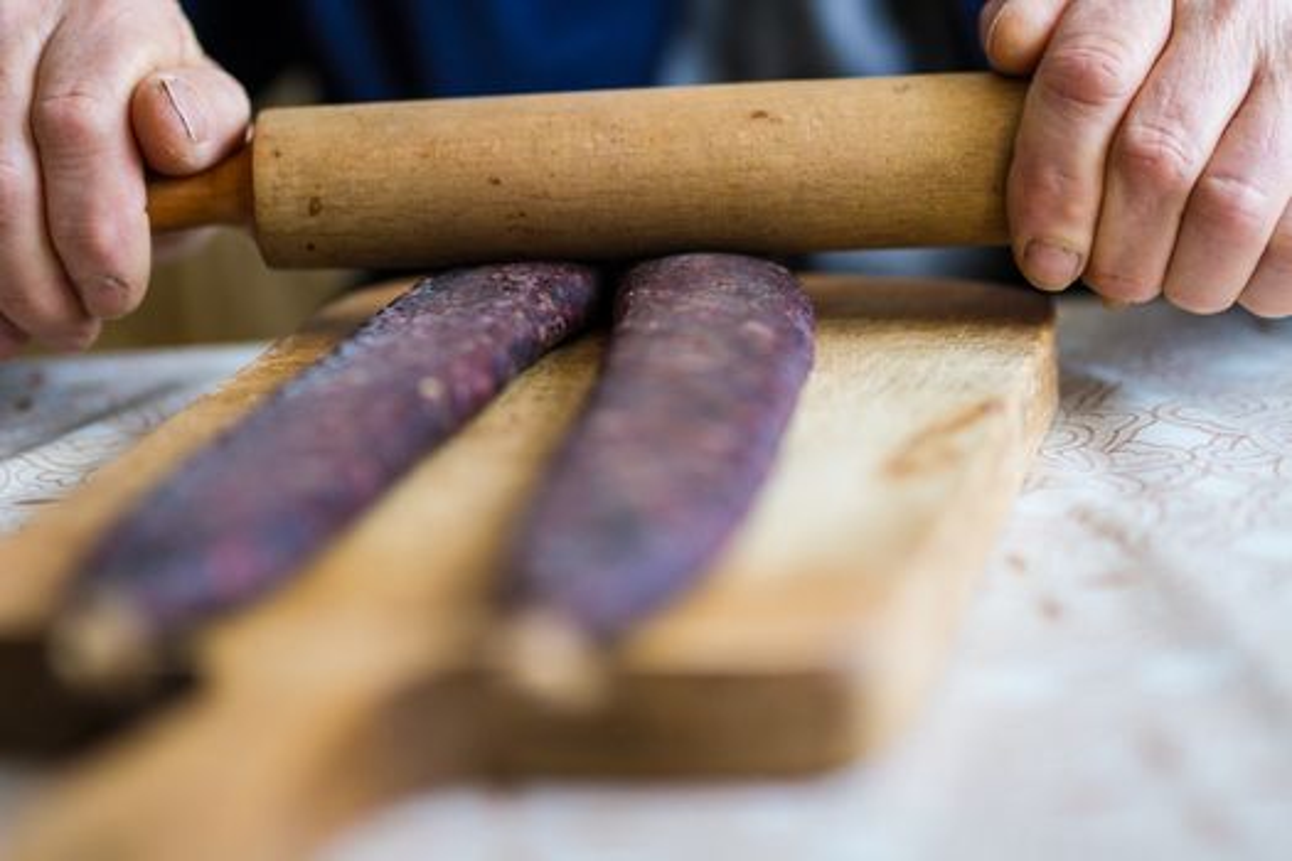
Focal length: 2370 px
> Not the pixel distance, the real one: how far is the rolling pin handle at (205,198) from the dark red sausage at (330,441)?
0.184 metres.
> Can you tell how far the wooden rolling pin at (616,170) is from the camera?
0.640 metres.
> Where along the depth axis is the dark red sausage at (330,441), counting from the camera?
0.501 metres.
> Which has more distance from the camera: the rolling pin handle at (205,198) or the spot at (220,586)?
The rolling pin handle at (205,198).
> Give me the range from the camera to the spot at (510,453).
0.543 metres.
